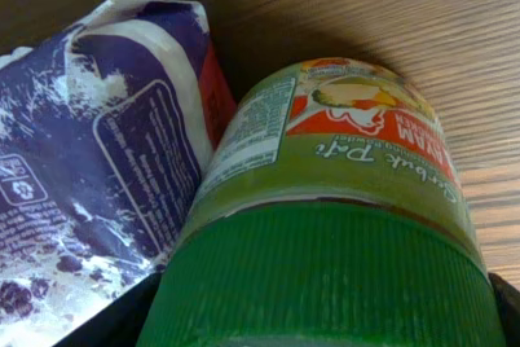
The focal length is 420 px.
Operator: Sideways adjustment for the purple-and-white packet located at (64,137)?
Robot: Left by 4.7 centimeters.
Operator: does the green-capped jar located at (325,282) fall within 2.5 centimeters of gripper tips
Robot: No.
